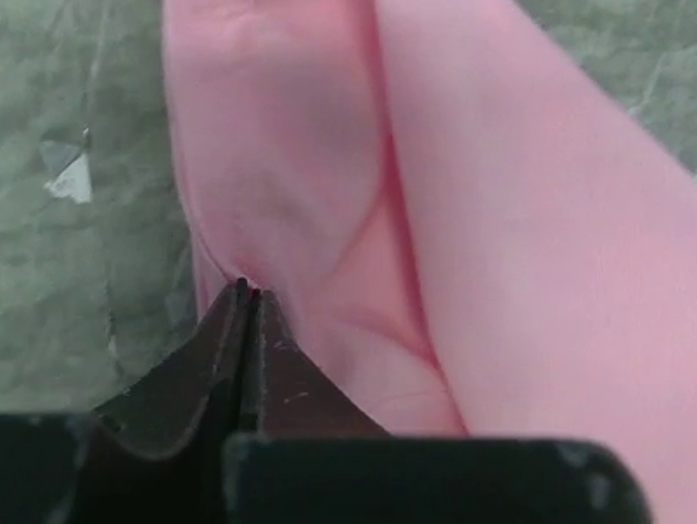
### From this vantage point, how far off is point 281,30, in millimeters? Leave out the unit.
147

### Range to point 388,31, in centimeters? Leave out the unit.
15.1

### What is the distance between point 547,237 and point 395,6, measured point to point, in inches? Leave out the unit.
2.6

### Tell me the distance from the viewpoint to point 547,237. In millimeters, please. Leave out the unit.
166

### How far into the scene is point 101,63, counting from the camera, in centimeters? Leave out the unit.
13.6

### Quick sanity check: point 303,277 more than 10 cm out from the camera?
yes

